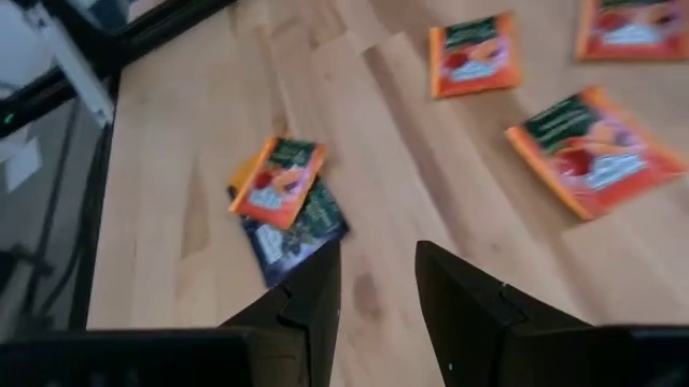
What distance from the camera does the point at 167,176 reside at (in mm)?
355

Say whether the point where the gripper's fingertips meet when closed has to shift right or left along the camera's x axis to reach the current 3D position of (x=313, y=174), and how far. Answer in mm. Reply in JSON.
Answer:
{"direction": "left", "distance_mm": 40}

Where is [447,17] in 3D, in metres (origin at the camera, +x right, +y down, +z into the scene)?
(0.089, -0.163, 0.318)

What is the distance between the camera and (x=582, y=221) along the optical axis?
203mm

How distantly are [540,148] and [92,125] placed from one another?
0.525 metres

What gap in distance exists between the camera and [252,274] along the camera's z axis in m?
0.266

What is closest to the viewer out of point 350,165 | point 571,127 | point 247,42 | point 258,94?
point 571,127

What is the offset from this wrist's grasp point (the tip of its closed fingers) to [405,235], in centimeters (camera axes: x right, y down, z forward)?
(2.7, 0.9, 12.9)

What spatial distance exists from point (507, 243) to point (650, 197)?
0.082m

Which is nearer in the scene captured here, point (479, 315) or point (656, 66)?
point (479, 315)

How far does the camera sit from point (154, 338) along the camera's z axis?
0.111 ft

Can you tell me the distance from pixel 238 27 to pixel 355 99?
234 millimetres

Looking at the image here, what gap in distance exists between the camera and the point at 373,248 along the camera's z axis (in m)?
0.242

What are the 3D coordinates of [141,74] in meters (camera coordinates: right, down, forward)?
(-0.288, -0.166, 0.475)

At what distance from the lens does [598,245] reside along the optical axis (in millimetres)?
195

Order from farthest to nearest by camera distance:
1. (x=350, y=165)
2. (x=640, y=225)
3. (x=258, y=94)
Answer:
(x=258, y=94), (x=350, y=165), (x=640, y=225)

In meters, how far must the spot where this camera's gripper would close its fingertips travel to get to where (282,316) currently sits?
0.054

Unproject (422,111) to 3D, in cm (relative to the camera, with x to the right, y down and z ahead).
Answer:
(5.8, -6.8, 28.0)

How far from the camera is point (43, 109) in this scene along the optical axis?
1.717ft

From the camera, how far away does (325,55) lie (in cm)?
35.5

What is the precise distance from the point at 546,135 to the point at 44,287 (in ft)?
1.520

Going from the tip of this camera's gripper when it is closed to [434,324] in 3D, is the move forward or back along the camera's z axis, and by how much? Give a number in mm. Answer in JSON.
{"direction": "back", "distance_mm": 21}

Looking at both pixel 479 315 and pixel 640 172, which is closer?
pixel 479 315

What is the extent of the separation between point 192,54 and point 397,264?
0.398 m

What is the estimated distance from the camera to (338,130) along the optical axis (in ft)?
0.992

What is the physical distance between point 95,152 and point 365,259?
1.267ft

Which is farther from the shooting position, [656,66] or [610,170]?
[656,66]
